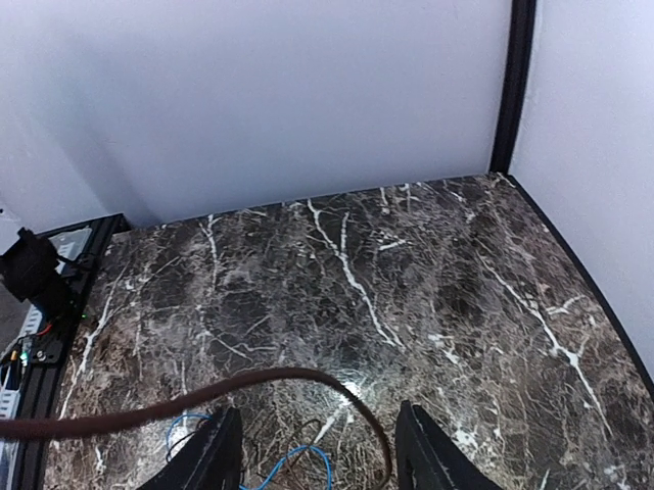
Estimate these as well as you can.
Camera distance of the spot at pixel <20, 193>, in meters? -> 0.51 m
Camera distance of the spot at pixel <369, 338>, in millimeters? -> 366 mm
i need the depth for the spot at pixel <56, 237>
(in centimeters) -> 56 cm
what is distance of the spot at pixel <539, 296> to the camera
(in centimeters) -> 37 cm
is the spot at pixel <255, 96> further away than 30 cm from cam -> yep
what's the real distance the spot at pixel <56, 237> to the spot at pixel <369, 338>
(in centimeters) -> 61 cm
